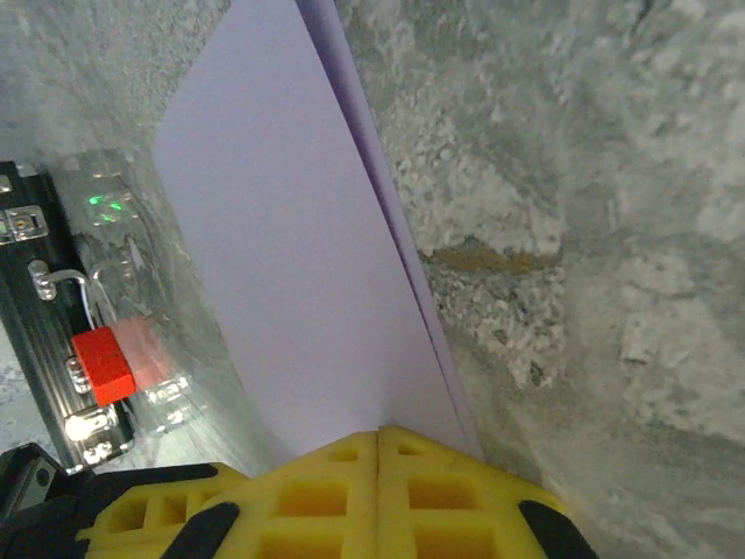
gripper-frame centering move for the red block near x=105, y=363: Left 8.9 in, then down 6.1 in.
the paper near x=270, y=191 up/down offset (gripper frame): Up 1.8 in.
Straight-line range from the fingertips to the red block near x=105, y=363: 14.5 in.
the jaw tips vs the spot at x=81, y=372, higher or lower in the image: Lower.
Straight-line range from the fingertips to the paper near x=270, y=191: 2.4 in.
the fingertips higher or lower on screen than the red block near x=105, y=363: Lower.
